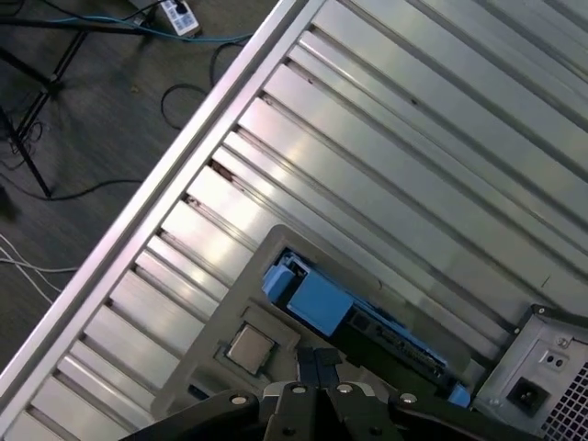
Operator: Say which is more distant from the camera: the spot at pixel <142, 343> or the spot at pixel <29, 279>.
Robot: The spot at pixel <29, 279>.
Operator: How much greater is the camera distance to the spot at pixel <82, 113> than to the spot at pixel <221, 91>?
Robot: Around 838 millimetres.
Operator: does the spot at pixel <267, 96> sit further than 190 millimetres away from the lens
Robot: Yes.
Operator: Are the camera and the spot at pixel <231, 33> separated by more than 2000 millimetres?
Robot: No.
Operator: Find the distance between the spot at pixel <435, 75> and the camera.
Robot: Around 346 millimetres.
